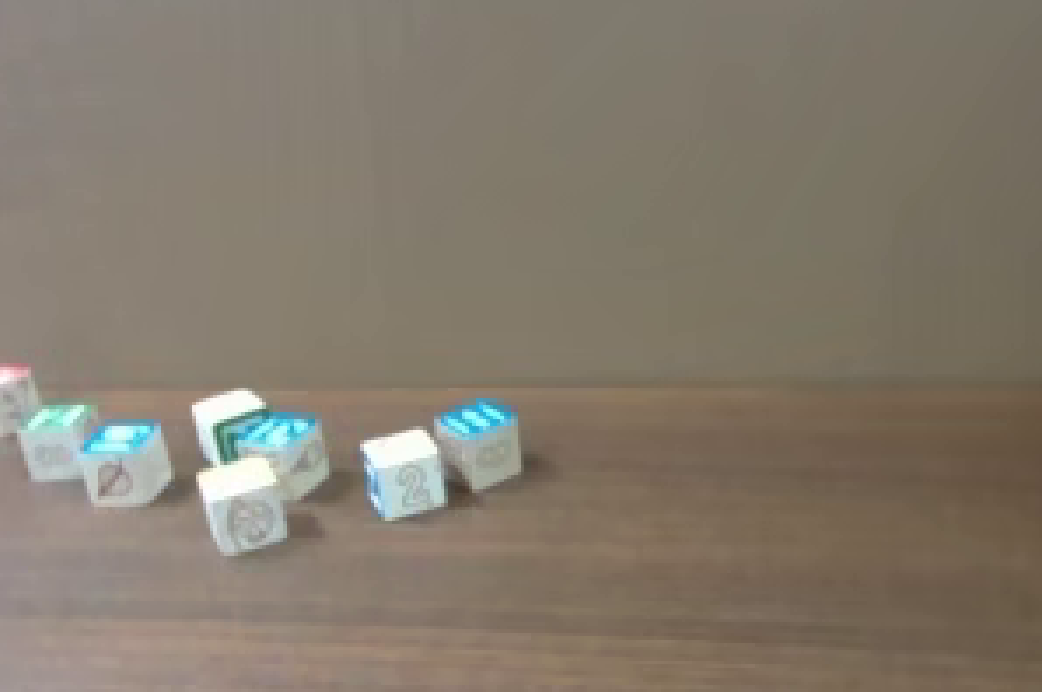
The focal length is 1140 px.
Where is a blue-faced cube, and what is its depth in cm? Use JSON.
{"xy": [477, 431], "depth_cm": 53.3}
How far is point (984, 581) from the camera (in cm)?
44.8
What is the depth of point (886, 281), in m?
0.60
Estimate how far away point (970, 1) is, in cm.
53.6
